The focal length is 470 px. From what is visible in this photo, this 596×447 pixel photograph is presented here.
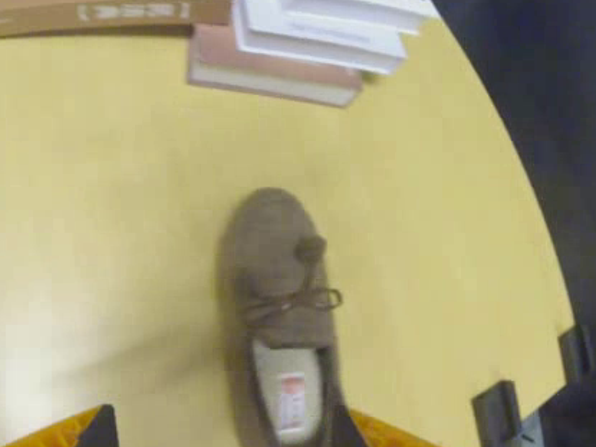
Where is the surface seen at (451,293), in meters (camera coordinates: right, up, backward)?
(0.155, -0.079, -0.449)

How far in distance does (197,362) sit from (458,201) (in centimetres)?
33.6

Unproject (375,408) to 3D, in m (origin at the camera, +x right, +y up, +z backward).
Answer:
(0.070, -0.182, -0.375)

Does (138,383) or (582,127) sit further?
(582,127)

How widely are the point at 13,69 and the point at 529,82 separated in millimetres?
1017

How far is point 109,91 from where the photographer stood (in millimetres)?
379

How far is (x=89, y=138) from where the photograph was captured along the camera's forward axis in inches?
14.00

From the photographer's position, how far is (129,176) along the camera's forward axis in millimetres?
359

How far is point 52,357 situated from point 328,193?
28.3cm

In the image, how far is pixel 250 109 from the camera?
43.0 cm

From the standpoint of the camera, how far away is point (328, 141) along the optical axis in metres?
0.453

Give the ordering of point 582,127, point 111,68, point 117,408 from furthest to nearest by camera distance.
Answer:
1. point 582,127
2. point 111,68
3. point 117,408

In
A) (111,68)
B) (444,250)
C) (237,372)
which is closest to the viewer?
(237,372)

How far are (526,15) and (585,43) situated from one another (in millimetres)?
156

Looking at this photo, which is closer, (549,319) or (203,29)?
(203,29)

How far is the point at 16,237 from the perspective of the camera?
0.304m

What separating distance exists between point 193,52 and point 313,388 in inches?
13.46

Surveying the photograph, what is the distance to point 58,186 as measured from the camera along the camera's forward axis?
0.331m

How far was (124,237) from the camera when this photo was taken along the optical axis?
1.115 ft

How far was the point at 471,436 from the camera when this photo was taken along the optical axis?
0.410m

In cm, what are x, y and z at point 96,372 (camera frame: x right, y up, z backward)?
(-14.1, -12.2, -29.6)

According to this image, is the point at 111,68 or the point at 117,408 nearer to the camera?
the point at 117,408
